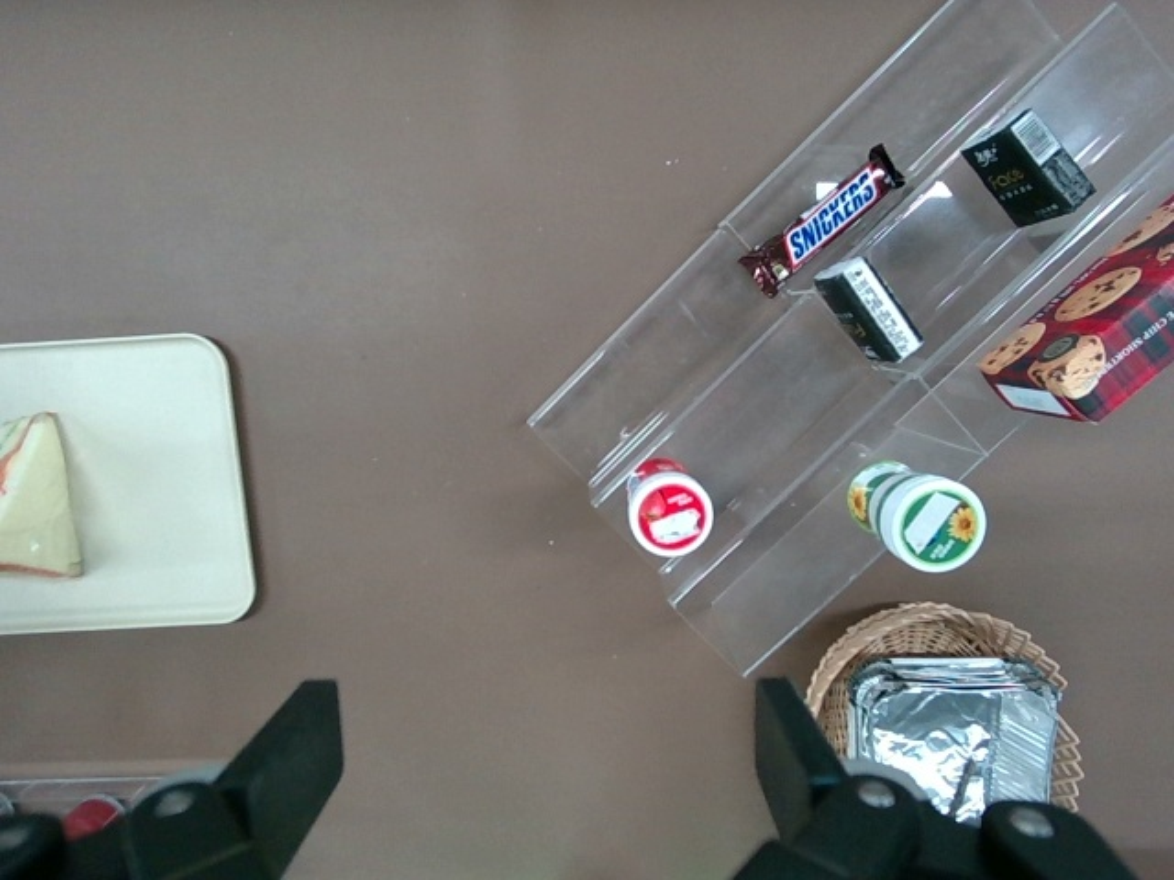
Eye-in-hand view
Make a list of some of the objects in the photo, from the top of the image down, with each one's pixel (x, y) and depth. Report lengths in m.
chocolate candy bar: [771, 263], 0.514 m
chocolate candy bar: [861, 301], 0.428 m
clear plastic tray: [771, 407], 0.622 m
white cup red label: [670, 514], 0.430 m
wicker basket: [914, 629], 0.633 m

